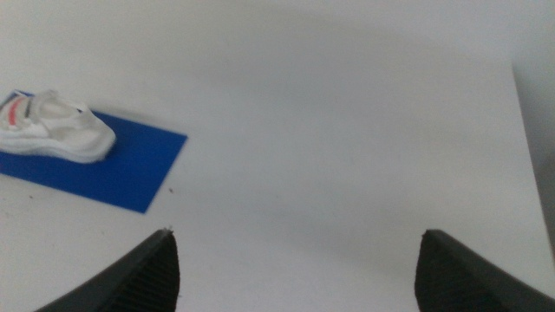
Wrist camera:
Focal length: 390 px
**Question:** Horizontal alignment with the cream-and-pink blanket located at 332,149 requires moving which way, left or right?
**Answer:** I can't see the cream-and-pink blanket here.

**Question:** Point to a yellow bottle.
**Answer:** I can't tell, because I don't see any yellow bottle.

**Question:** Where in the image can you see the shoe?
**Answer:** 52,130

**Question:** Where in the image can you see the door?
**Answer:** The camera can't see the door from here.

